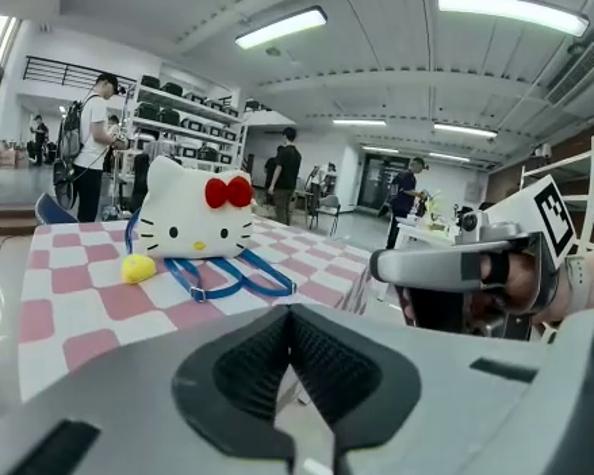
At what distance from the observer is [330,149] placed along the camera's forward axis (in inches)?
204.97

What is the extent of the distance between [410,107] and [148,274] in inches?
195.62

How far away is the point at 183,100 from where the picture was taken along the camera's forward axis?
2.280m

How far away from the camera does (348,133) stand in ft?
16.964

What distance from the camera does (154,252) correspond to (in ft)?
1.172

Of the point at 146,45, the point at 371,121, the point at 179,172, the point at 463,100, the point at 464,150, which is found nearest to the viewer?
the point at 179,172

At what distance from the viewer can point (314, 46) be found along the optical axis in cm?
216.3

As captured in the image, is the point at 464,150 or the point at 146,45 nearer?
the point at 146,45

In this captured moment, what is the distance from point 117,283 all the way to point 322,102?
5104 millimetres

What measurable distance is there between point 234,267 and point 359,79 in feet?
12.047

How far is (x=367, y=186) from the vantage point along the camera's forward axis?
19.346ft

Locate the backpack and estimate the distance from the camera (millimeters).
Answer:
(195, 215), 378 millimeters

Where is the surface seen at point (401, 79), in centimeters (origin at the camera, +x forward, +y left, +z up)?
(237.4, -164.7, 234.3)

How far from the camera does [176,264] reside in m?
0.376

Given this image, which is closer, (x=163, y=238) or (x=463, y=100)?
(x=163, y=238)

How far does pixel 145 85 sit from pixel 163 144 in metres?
1.281

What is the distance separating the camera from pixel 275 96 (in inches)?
160.93

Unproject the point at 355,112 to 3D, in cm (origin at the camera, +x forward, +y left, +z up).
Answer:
(447.5, -152.0, 309.4)
